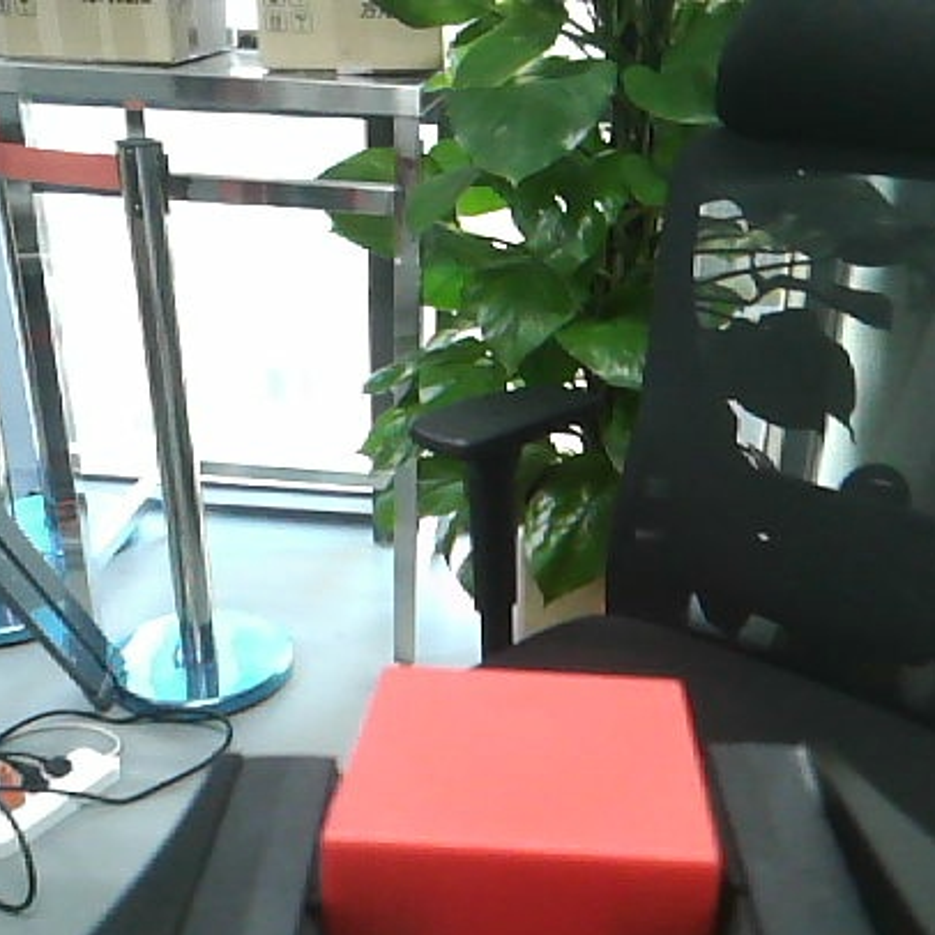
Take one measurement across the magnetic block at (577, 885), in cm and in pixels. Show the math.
Physical size: about 3.0 cm
Edge pixels: (321, 885), (721, 885)
Size in pixels = 721 - 321 = 400 px
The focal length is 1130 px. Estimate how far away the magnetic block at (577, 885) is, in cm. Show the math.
Distance = focal length * physical size / size in pixels = 1130 * 3.0 / 400 = 8.5 cm
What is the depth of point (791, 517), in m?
1.149
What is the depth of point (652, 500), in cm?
120.1
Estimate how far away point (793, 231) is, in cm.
111.2
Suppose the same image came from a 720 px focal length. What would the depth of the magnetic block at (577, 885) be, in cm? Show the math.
Distance = focal length * physical size / size in pixels = 720 * 3.0 / 400 = 5.4 cm
